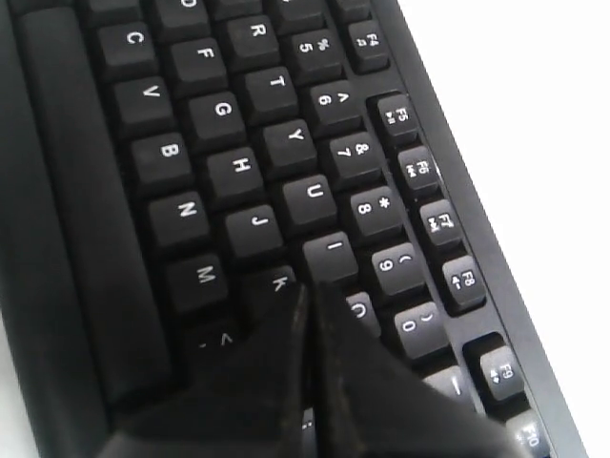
Which is closer to the camera if you compare the keyboard at pixel (x=218, y=142) and point (x=546, y=109)?
a) the keyboard at pixel (x=218, y=142)
b) point (x=546, y=109)

a) the keyboard at pixel (x=218, y=142)

In this image, which is closer: point (x=280, y=407) or point (x=344, y=66)?
a) point (x=344, y=66)
b) point (x=280, y=407)

b) point (x=280, y=407)

Tell me if point (x=451, y=219) is farther away than point (x=454, y=88).
a) Yes
b) No

b) No

Estimate depth: point (x=136, y=107).
a) 13.9 centimetres
b) 26.2 centimetres

a) 13.9 centimetres

the depth at point (x=145, y=130)?
a) 7.7 centimetres
b) 13.9 centimetres
c) 25.2 centimetres

b) 13.9 centimetres

How far is point (x=145, y=130) away from the keyboard at pixel (x=218, y=142)?

2.1 centimetres.

Could you work out the distance between point (x=344, y=66) and point (x=136, y=107)?
a) 6.9 centimetres
b) 12.0 centimetres
c) 3.9 centimetres

a) 6.9 centimetres

Please determine how far apart point (x=451, y=219) and point (x=454, y=88) are.
a) 3.9 centimetres
b) 6.5 centimetres

b) 6.5 centimetres

